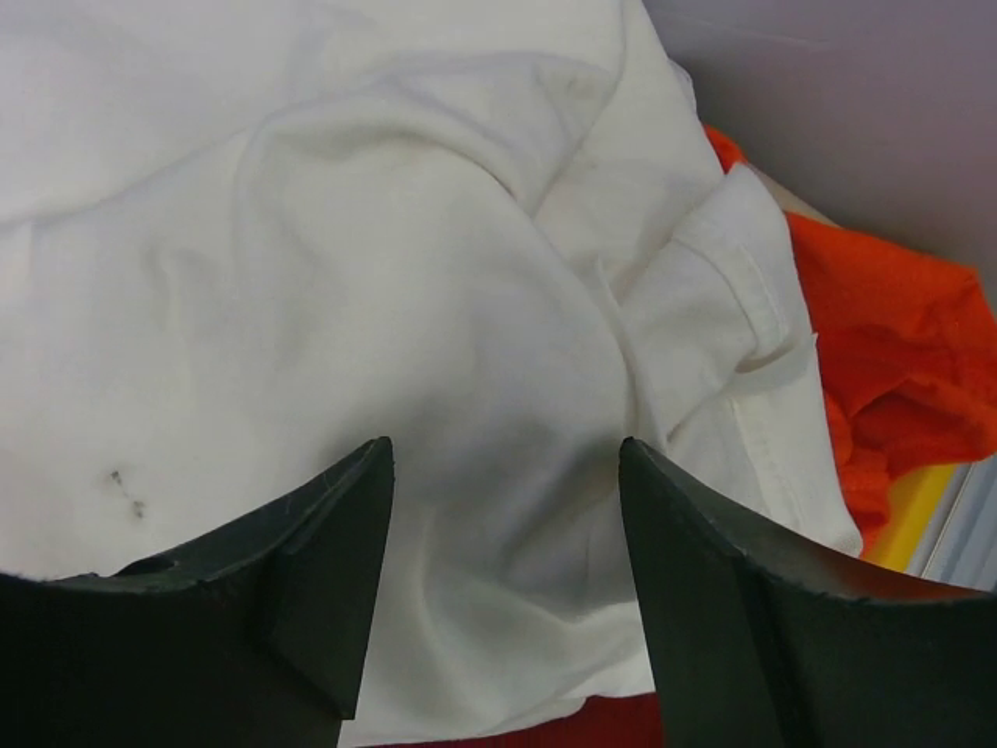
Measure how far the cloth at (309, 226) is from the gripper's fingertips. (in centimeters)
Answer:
Approximately 7.9 cm.
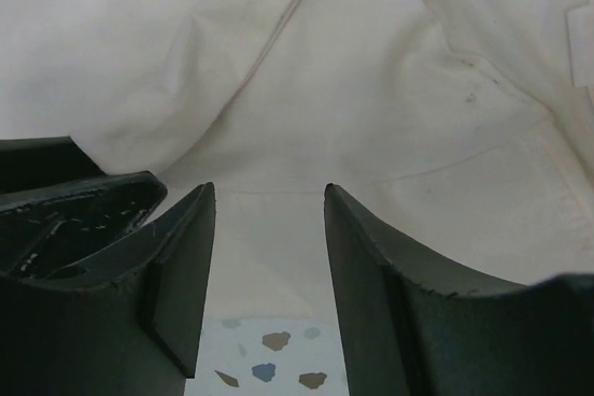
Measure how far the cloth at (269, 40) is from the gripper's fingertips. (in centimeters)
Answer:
Approximately 9.9 cm.
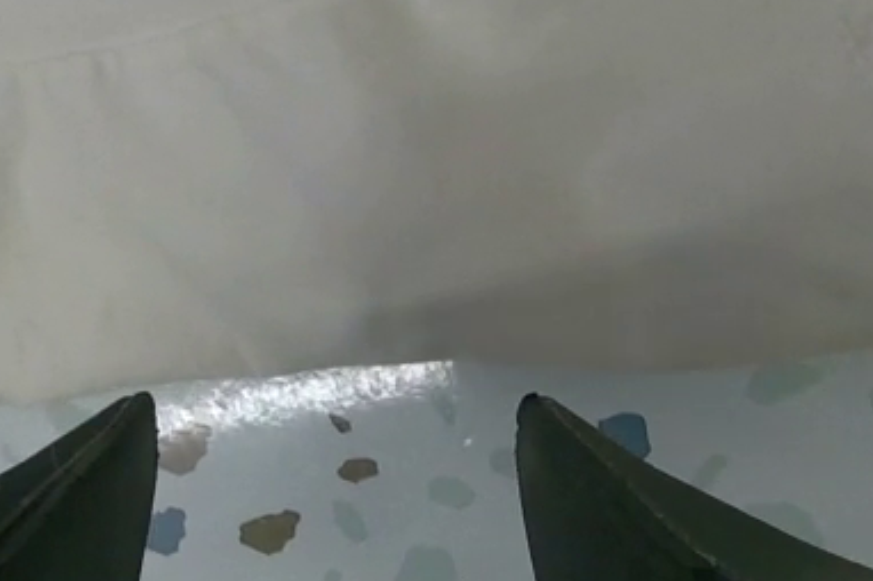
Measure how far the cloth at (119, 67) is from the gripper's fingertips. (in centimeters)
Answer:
Approximately 10.2 cm.
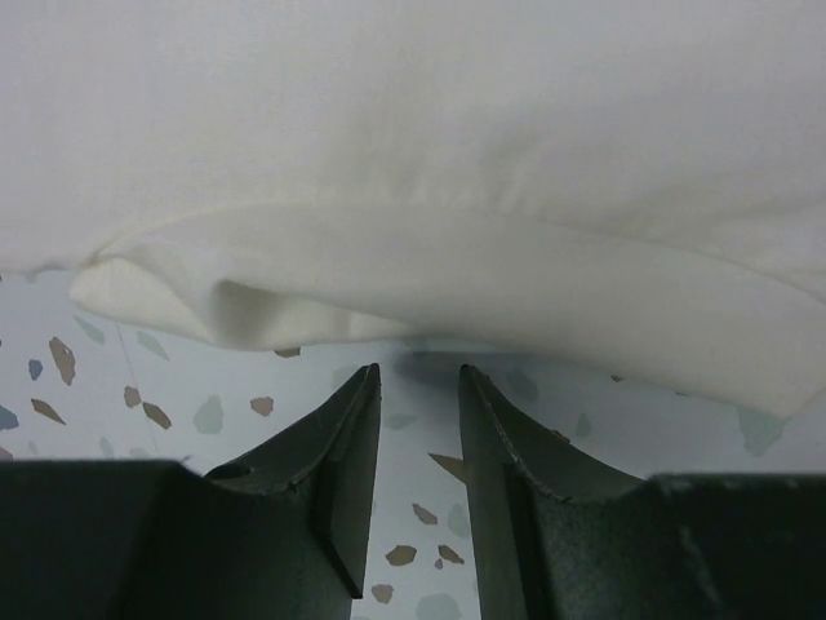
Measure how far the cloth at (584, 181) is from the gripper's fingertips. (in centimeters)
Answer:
Approximately 7.0 cm.
